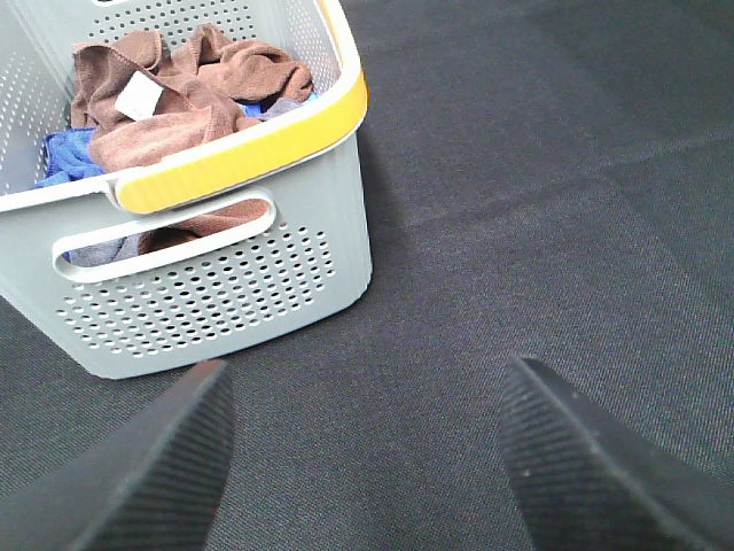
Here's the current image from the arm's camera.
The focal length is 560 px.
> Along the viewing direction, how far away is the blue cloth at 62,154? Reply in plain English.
It's about 18.8 inches away.
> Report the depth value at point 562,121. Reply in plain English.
Looks like 21.8 inches.
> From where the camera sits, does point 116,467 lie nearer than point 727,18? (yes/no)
Yes
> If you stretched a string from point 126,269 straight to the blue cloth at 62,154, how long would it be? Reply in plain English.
roughly 8.5 inches
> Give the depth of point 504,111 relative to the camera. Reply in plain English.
Depth: 22.6 inches.
